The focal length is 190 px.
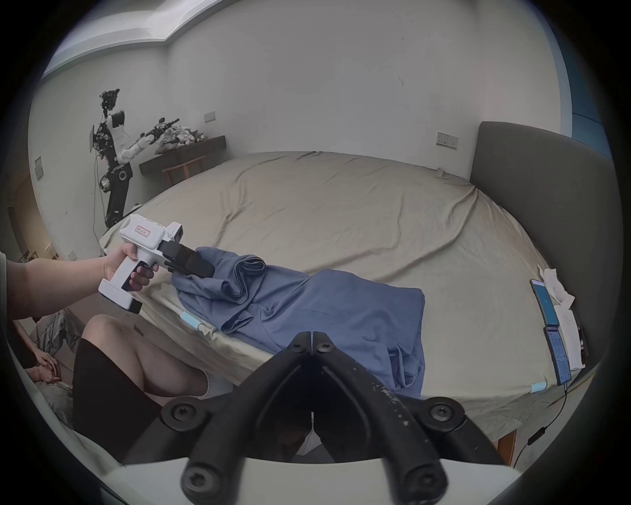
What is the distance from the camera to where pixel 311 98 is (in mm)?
1129

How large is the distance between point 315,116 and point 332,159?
1.533 feet

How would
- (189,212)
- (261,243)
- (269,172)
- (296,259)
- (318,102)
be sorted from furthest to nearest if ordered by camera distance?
(318,102) > (269,172) > (189,212) > (261,243) > (296,259)

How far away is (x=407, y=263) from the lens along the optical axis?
0.372 m

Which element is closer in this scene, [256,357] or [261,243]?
[256,357]

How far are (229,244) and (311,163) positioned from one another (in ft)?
2.805

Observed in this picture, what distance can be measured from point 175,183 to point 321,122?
1.474 meters

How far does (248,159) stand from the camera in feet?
4.246

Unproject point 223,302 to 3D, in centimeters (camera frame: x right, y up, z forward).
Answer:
(-14.6, -7.9, 26.8)

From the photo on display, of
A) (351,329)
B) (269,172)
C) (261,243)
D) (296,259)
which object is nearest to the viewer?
(351,329)

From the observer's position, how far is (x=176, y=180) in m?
1.363

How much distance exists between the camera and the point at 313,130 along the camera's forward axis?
1.302 m

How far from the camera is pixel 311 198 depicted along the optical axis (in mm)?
640

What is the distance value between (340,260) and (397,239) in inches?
6.80

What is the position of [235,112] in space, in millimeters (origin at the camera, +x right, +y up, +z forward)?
(-762, 1329, 1336)

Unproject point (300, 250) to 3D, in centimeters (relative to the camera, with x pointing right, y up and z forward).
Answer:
(-3.3, 0.6, 41.5)

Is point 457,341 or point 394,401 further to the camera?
point 457,341

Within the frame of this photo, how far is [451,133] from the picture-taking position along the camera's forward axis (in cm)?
95.1

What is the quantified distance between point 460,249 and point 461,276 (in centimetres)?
11.8

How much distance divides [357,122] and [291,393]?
154.7 cm

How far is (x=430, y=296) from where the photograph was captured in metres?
0.302

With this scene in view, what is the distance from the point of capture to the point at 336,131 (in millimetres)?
1252

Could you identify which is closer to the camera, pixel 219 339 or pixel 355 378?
pixel 355 378
